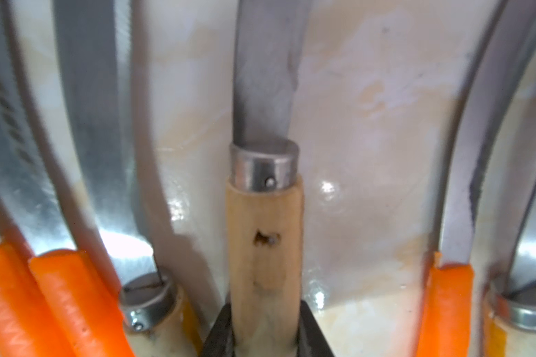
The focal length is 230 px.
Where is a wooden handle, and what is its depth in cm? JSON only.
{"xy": [264, 217], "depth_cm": 5.8}
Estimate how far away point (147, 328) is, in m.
0.072
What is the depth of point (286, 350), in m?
0.074
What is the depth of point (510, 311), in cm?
8.6
